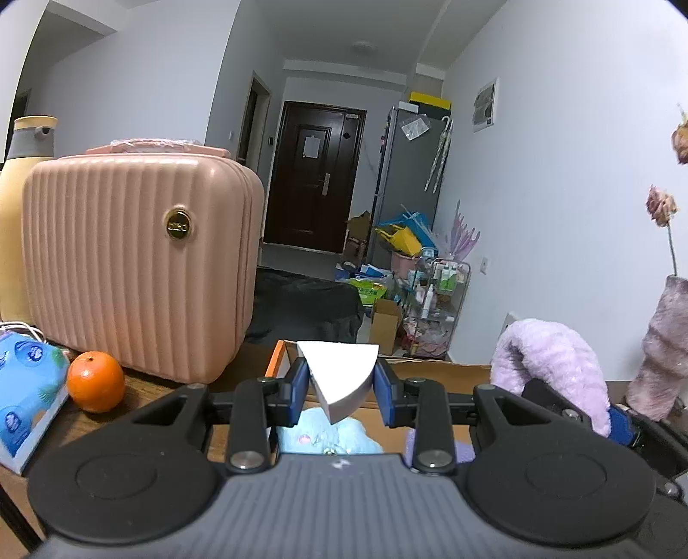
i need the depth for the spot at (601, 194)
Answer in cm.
77.5 cm.

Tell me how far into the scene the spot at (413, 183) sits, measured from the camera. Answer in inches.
107.2 in.

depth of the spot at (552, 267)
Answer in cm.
105.2 cm.

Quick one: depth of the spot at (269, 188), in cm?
445.3 cm.

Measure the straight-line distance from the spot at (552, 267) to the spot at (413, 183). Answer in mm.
1881 mm.

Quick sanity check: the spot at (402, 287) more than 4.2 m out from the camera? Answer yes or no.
No.

